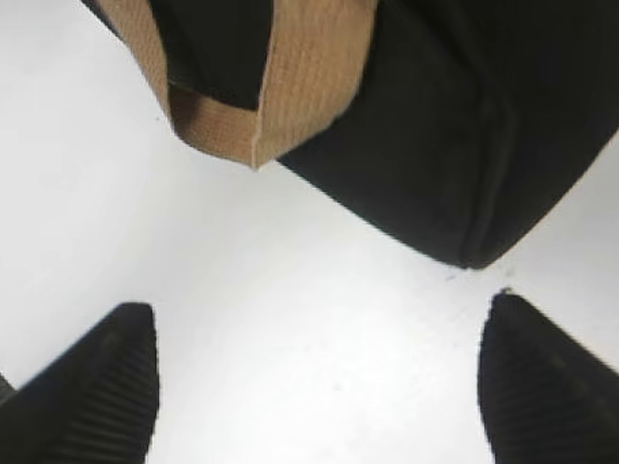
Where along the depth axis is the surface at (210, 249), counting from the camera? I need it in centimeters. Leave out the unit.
33.4
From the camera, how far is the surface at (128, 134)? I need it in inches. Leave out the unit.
14.0
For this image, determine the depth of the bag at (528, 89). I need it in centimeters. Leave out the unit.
27.4
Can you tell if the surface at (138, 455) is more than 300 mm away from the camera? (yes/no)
no
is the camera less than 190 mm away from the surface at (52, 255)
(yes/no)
no
